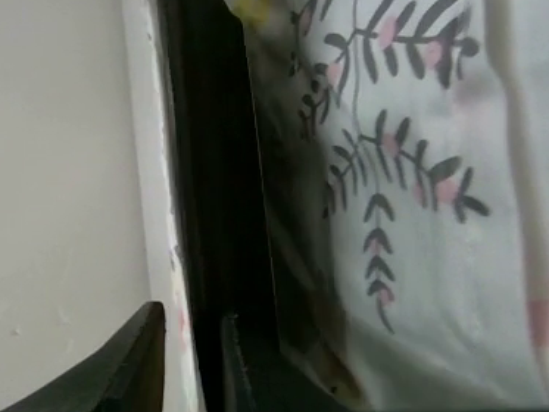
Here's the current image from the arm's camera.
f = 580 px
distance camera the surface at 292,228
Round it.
Close to 0.18 metres.
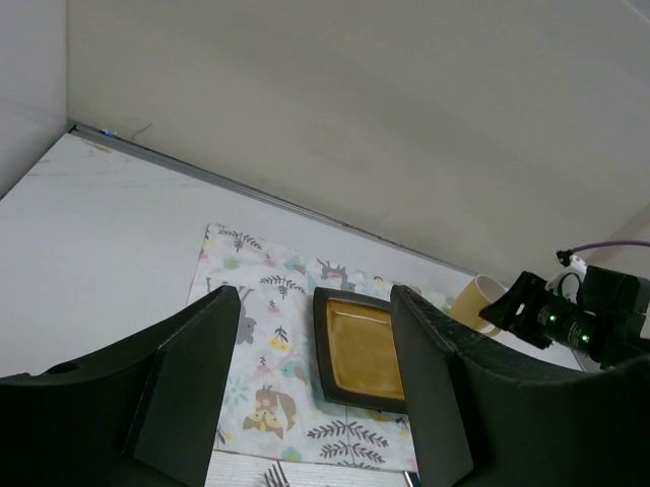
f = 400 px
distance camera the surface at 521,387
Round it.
Close to 0.05 metres.
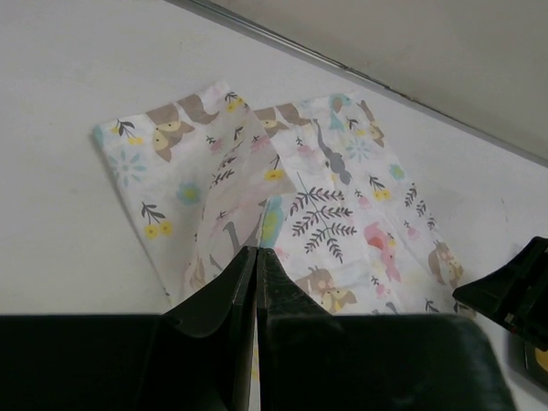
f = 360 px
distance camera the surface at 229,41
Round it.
Close to 0.49 metres.
